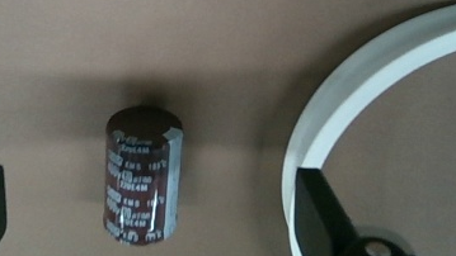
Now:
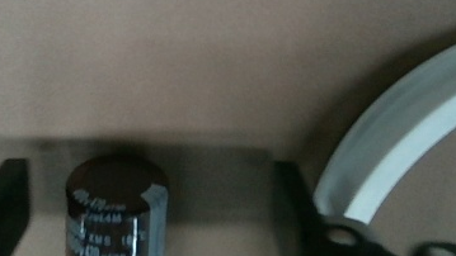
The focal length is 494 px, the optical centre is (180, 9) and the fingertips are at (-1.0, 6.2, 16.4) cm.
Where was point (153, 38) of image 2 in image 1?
[171, 17]
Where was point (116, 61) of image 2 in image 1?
[143, 34]
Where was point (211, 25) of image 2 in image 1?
[216, 8]
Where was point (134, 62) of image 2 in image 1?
[156, 35]
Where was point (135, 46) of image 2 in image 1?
[157, 23]
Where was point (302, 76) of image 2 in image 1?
[286, 46]
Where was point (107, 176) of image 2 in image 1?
[137, 121]
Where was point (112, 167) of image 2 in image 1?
[141, 115]
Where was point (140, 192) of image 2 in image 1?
[162, 133]
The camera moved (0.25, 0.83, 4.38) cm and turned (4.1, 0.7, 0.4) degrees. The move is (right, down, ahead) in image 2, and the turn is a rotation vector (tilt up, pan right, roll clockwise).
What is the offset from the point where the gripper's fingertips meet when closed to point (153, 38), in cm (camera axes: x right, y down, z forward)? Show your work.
Match in image 1: (171, 17)
Lens distortion: small
Corrected for the turn = (171, 17) rotated by (-4.1, -0.7, -0.4) degrees = (165, 53)
Shift in y = 53 − 38 = 15 px
Pixels from centre = 53 − 9 = 44 px
Depth = (focal length × move down − pixels from centre × move ahead) / shift = (494 × 0.83 − 44 × 4.38) / 15 = (410.02 − 192.72) / 15 = 217.3 / 15 = 14.5 cm
Right of the camera = (x − centre x) × depth / focal length = (153 − 180) × 14.5 / 494 = -0.8 cm
Down from the camera = (y − centre y) × depth / focal length = (38 − 9) × 14.5 / 494 = 0.9 cm
From the fingertips = (right, down, depth) − fingertips = (-0.8, 0.9, 14.5) − (-1.0, 6.2, 16.4) = (0.2, -5.3, -1.9) cm
Between the fingers? no
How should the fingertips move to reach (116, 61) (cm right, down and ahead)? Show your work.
Match in image 1: (143, 34)
Lens distortion: small
Corrected for the turn = (143, 34) rotated by (-4.1, -0.7, -0.4) degrees = (137, 70)
Shift in x = 137 − 116 = 21 px
Pixels from centre = 137 − 180 = -43 px
Depth = (focal length × move right − pixels from centre × move ahead) / shift = (494 × 0.25 − (-43) × 4.38) / 21 = (123.5 − (-188.34)) / 21 = 311.84 / 21 = 14.8 cm
Right of the camera = (x − centre x) × depth / focal length = (116 − 180) × 14.8 / 494 = -1.9 cm
Down from the camera = (y − centre y) × depth / focal length = (61 − 9) × 14.8 / 494 = 1.6 cm
From the fingertips = (right, down, depth) − fingertips = (-1.9, 1.6, 14.8) − (-1.0, 6.2, 16.4) = (-0.9, -4.6, -1.6) cm
Between the fingers? no
